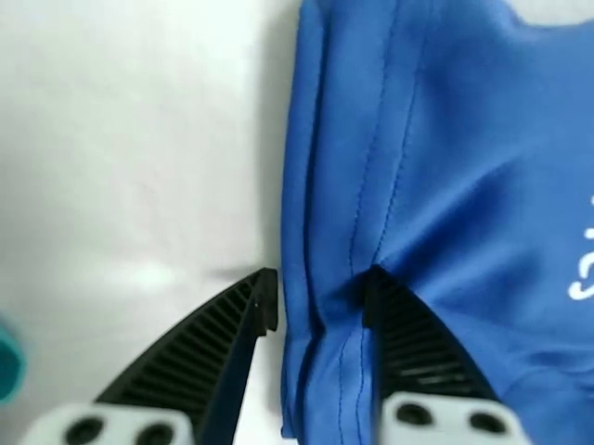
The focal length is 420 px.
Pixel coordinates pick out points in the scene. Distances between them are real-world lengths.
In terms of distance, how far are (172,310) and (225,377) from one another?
64 millimetres

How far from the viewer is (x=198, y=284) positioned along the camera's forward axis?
14.5 cm

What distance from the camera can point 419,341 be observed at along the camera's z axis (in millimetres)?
95

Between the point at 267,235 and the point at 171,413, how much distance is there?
7.1 centimetres

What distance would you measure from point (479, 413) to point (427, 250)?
0.064 metres

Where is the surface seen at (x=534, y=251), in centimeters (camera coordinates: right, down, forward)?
(7.7, 1.1, 13.2)

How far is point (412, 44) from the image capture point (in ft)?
0.372

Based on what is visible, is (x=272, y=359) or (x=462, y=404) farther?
(x=272, y=359)

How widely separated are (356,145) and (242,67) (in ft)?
0.125

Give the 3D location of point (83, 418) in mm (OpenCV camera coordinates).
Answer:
(-36, 35, 74)

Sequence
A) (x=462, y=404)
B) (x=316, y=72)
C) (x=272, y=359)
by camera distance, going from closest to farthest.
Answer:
(x=462, y=404) < (x=316, y=72) < (x=272, y=359)

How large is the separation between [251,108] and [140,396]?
77 mm

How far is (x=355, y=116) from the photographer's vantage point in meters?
0.117

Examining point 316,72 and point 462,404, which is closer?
point 462,404

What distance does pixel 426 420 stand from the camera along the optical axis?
0.075 meters

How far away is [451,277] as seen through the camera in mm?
134

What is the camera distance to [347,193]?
0.125 meters

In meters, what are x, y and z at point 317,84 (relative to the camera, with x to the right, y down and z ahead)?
(0.008, -0.036, 0.115)

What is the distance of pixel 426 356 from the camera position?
0.297ft

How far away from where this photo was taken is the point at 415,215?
12.8 centimetres

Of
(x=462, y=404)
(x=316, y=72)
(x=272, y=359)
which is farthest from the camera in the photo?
(x=272, y=359)
